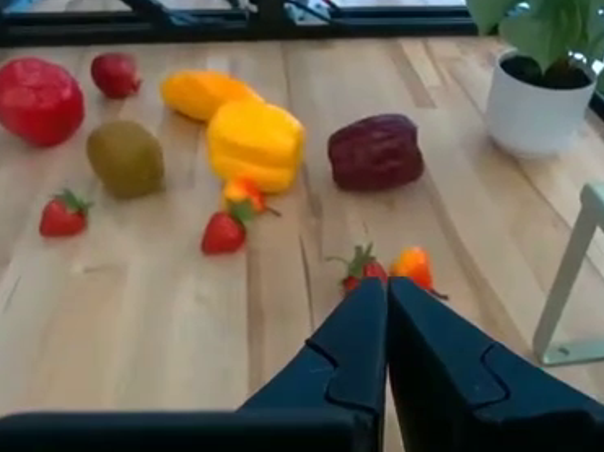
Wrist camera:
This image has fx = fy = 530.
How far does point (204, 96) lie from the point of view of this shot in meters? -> 0.539 m
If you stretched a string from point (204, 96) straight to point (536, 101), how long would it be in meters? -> 0.318 m
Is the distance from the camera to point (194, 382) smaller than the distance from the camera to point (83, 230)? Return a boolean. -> True
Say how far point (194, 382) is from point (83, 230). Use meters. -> 0.179 m
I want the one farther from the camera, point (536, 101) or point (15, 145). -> Point (15, 145)
